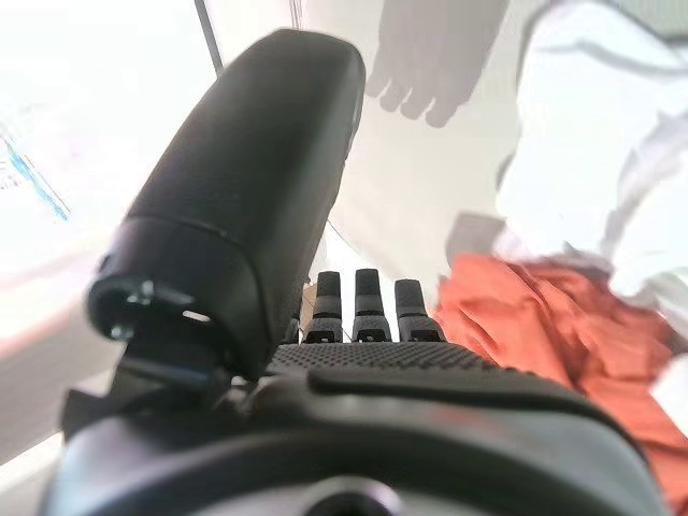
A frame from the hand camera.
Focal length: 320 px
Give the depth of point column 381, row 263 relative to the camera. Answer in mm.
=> around 637 millimeters
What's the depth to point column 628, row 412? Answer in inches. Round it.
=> around 8 inches
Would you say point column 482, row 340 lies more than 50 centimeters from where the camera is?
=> nope
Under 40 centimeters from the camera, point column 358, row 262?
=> nope
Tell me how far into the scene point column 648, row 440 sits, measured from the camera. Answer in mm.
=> around 196 millimeters
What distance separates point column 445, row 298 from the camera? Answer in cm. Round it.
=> around 37 centimeters
